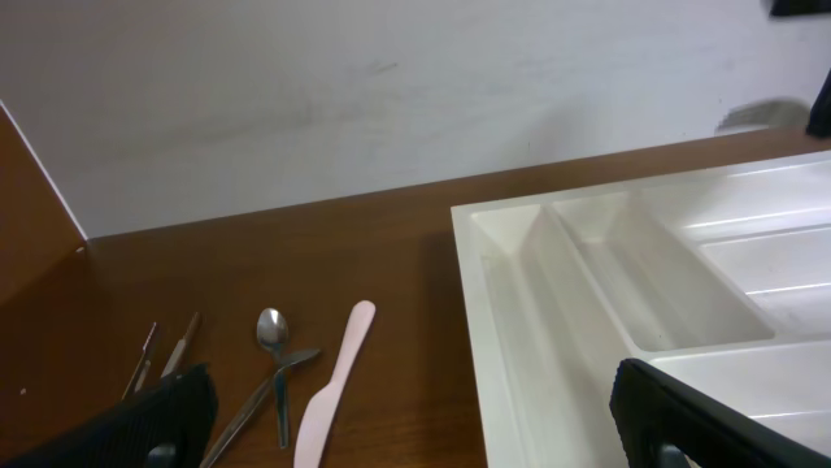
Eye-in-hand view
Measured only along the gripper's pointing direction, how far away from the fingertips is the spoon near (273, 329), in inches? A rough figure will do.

Approximately 9 in.

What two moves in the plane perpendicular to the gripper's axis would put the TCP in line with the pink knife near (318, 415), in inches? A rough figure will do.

3 in left and 7 in down.

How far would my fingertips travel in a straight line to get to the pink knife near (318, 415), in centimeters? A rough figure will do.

Approximately 24 cm.

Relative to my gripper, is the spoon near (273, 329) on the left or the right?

Left.

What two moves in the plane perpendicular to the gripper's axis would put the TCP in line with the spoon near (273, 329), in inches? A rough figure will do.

5 in left and 6 in down.

